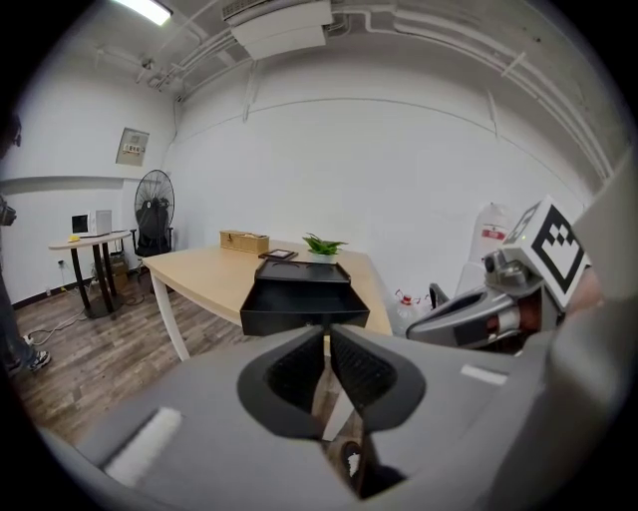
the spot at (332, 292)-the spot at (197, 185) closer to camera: The spot at (332, 292).
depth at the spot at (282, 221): 129.3 cm.
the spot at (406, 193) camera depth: 101.8 cm.
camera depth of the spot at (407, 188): 101.0 cm.
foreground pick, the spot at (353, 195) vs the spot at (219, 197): The spot at (353, 195).
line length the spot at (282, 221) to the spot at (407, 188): 106.7 cm.
